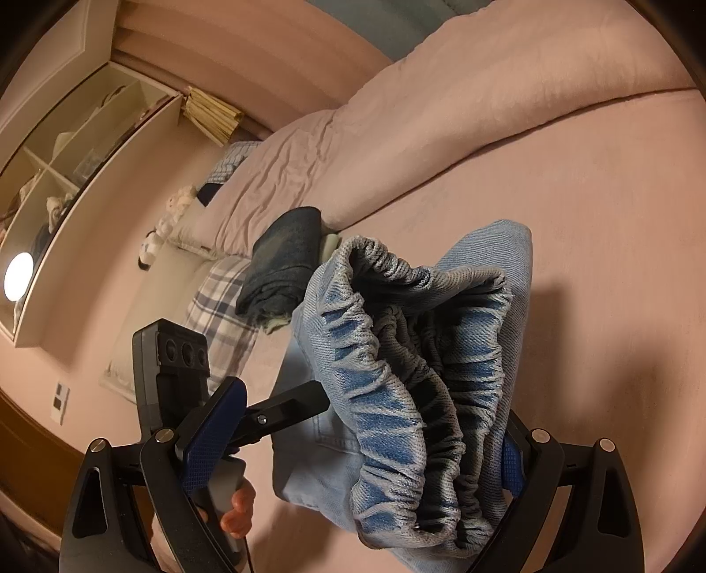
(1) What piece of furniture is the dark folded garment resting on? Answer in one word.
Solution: bed
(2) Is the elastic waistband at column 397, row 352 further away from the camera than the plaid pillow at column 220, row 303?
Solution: No
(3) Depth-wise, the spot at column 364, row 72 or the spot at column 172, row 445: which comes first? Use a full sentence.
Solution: Between the spot at column 364, row 72 and the spot at column 172, row 445, the one more in the foreground is the spot at column 172, row 445.
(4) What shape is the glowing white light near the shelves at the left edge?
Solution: round, slightly oval
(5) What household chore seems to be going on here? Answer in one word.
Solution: folding
